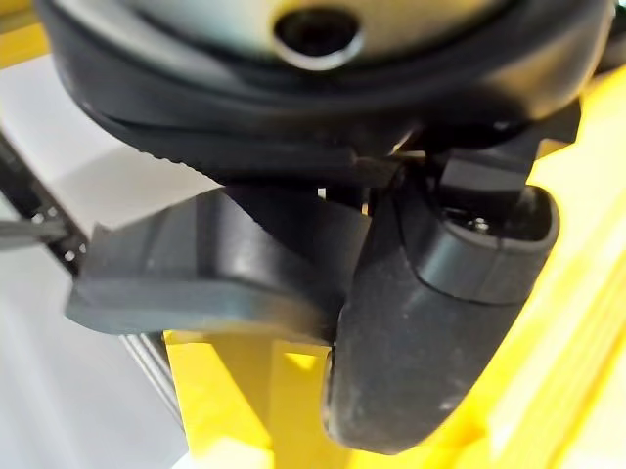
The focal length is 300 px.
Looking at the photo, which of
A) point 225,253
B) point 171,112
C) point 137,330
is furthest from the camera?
point 137,330

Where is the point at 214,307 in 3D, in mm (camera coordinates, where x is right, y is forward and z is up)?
(-30, 81, -16)

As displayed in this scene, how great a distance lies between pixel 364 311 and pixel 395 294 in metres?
0.011

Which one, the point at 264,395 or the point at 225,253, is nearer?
the point at 225,253

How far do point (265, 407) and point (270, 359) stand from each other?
2.0 cm

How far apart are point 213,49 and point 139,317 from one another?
0.276 feet

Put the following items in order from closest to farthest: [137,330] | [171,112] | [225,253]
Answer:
[171,112]
[225,253]
[137,330]

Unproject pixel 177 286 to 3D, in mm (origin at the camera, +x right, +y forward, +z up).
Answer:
(-40, 81, -10)

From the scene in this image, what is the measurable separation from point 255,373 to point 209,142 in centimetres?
10.2

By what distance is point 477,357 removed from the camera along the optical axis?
0.065 m

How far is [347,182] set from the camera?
0.260 feet

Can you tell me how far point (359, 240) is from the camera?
88mm

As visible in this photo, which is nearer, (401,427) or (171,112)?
(171,112)

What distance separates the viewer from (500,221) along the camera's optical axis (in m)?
0.058

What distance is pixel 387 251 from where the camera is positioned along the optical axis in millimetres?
62

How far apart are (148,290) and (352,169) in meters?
0.067

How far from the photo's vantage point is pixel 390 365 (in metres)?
0.069

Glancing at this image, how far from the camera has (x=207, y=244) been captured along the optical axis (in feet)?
0.259

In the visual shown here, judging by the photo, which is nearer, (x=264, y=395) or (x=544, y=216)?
(x=544, y=216)

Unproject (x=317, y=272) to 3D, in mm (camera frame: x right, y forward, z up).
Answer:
(-2, 81, -6)

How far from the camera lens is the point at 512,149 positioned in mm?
52

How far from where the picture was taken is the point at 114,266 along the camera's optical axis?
0.092m

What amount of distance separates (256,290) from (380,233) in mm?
35
